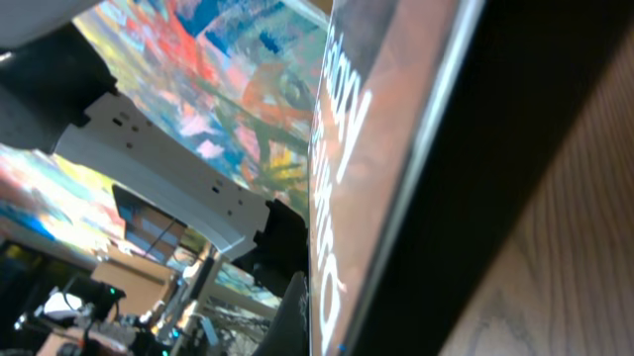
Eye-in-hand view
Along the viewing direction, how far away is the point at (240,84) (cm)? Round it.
101
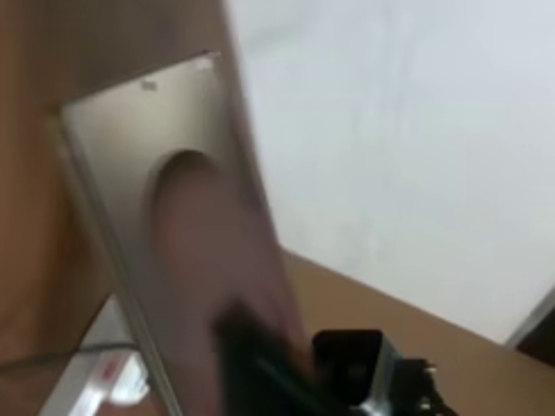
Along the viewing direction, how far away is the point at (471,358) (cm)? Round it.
101
